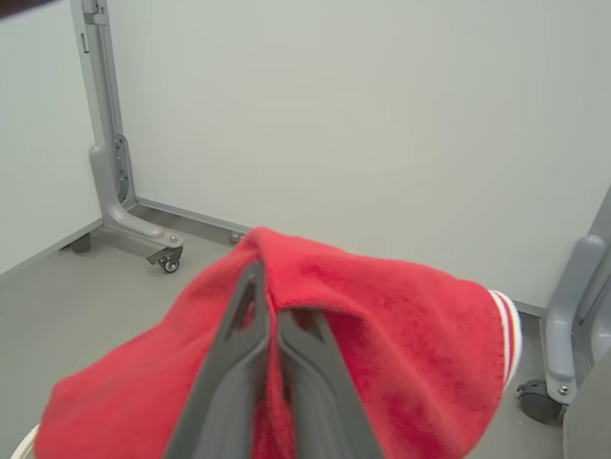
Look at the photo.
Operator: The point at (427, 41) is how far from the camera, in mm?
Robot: I'd say 697 millimeters.
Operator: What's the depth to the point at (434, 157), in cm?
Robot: Around 77.0 centimeters.
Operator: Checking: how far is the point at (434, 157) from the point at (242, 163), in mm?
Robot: 378 millimeters or so.
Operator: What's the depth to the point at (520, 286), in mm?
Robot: The depth is 814 millimeters.
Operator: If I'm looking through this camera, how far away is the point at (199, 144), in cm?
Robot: About 93.0 centimeters from the camera.
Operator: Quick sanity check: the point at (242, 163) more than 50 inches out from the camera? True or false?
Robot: false
